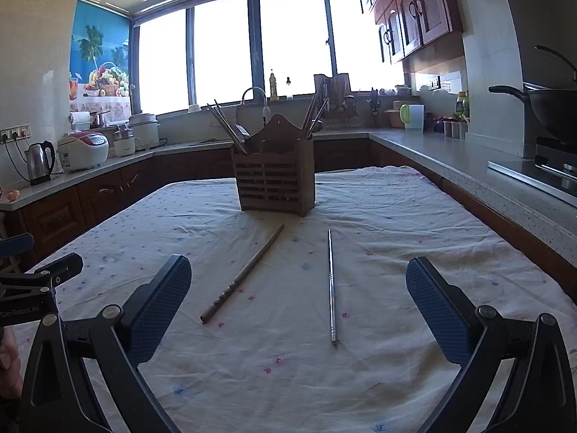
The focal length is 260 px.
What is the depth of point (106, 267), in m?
0.298
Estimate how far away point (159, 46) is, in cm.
210.2
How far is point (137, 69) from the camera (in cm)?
214.2
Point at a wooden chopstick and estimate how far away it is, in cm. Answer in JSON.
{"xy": [208, 313], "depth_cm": 22.2}
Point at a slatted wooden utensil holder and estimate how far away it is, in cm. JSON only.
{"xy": [276, 175], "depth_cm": 47.2}
